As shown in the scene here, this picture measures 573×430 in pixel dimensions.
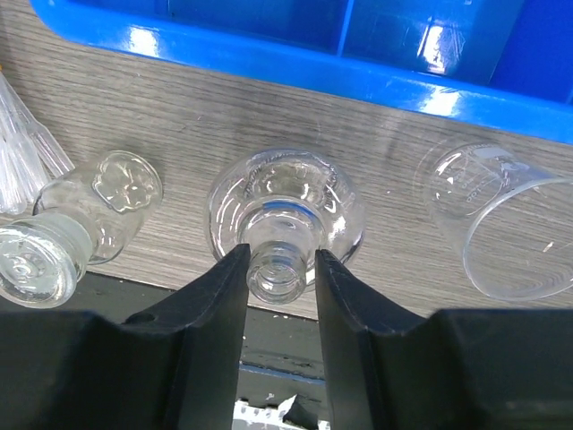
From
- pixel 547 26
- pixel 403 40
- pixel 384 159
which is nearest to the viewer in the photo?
pixel 547 26

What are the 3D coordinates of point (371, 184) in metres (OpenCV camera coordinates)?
(0.049, -0.018, 0.205)

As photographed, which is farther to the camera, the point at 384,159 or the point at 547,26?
the point at 384,159

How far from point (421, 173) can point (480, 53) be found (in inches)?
2.58

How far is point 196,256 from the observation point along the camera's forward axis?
23.5 centimetres

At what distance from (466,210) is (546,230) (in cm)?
10.6

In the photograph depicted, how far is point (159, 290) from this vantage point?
250 millimetres

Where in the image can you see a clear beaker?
(501,228)

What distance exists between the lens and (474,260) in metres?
0.23

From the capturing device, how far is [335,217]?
0.508 feet

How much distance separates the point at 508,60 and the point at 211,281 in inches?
6.51

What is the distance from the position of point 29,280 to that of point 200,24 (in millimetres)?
137

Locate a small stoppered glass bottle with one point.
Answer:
[81, 224]

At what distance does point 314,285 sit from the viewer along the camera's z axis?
0.482 feet

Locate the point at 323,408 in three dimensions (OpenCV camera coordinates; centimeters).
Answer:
(3.0, 16.1, 29.1)

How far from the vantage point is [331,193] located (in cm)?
15.3

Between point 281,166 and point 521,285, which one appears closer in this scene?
point 281,166

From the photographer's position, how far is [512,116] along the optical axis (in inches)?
4.02

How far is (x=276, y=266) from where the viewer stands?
13.0 centimetres

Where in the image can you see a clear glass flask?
(285, 210)
